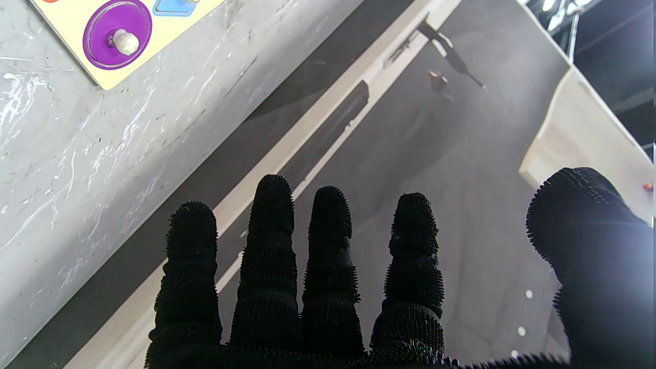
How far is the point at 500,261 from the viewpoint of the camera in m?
0.692

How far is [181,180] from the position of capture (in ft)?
1.522

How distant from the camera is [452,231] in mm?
662

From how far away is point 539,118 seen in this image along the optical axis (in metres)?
0.846

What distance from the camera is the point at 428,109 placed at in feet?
2.306

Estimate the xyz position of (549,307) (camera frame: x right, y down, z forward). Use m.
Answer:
(0.581, 0.309, 0.715)

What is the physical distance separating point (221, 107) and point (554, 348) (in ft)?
3.077

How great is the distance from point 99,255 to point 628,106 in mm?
4472

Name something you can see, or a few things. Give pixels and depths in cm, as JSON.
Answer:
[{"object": "purple circle", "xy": [117, 33], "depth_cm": 17.2}]

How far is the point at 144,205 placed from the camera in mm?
402

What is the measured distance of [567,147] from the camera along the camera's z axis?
0.867 m

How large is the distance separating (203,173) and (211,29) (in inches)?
11.12

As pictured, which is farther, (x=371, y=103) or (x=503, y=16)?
(x=503, y=16)

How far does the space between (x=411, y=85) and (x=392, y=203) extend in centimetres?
30.6

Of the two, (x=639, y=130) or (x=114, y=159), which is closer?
(x=114, y=159)

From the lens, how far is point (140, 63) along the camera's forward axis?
0.208 meters

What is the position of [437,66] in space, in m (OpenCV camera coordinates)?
(0.302, -0.322, 0.741)

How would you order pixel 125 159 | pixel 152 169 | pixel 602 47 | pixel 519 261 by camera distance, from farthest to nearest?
pixel 602 47 → pixel 519 261 → pixel 152 169 → pixel 125 159
